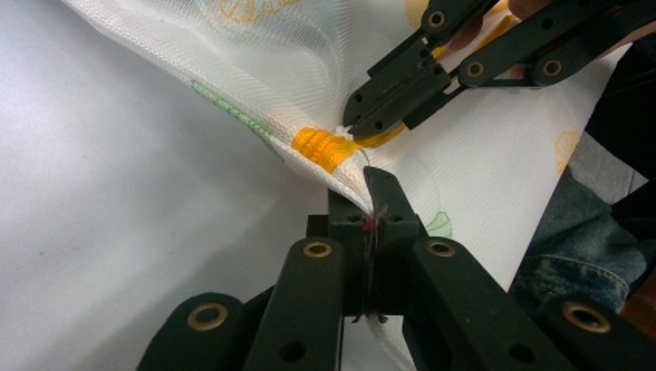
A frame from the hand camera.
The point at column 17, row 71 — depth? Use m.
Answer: About 0.107 metres.
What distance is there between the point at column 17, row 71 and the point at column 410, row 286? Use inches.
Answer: About 5.4 inches.
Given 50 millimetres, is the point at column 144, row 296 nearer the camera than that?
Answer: No.
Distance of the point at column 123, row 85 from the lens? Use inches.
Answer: About 4.6 inches.
